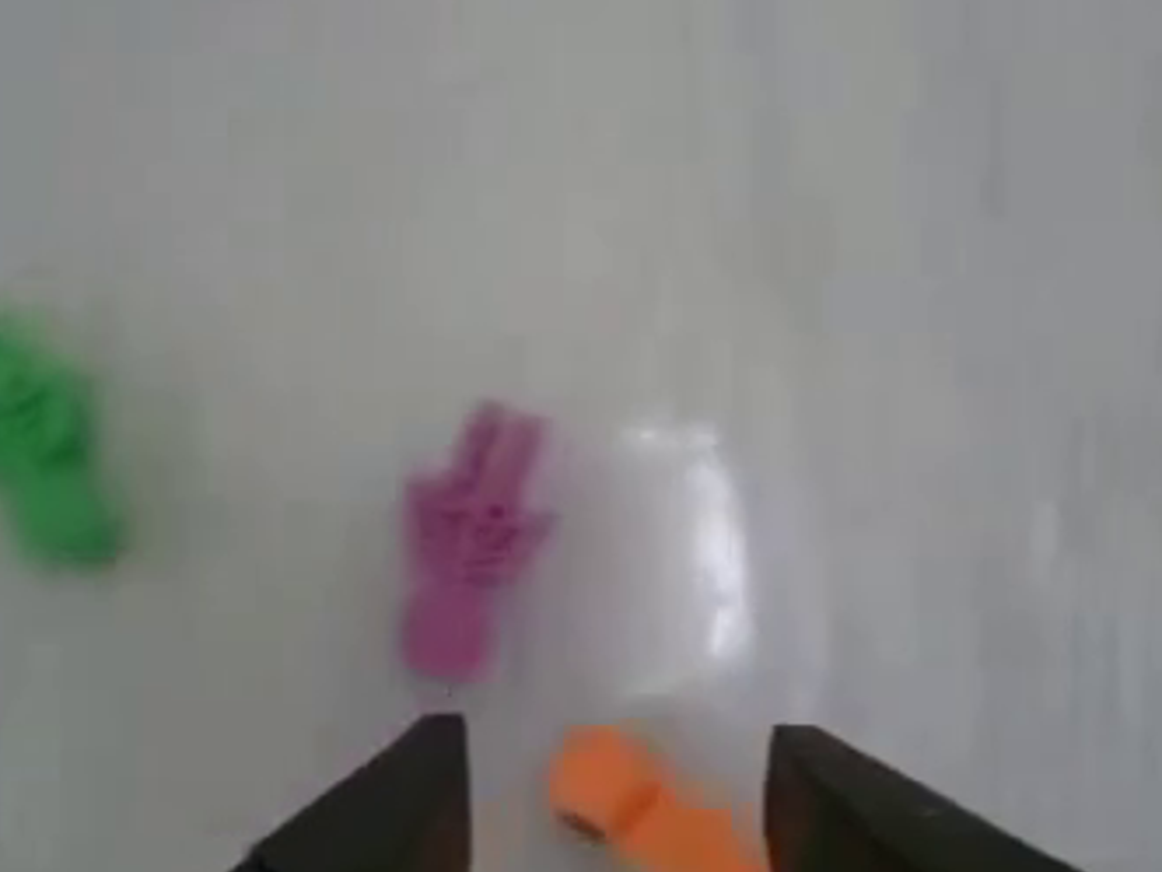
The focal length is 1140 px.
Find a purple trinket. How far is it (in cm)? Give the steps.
Position in the image: (477, 537)
Edges: (472, 678), (481, 405)
Span in the image = sqrt((481 - 472)^2 + (678 - 405)^2) = 273 px
Physical span: about 3.6 cm
Distance = focal length * physical span / span in the image = 1140 * 3.6 / 273 = 15.0 cm
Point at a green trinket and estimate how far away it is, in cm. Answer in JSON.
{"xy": [29, 439], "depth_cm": 14.3}
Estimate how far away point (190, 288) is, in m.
0.155
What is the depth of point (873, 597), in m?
0.154
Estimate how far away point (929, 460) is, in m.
0.156
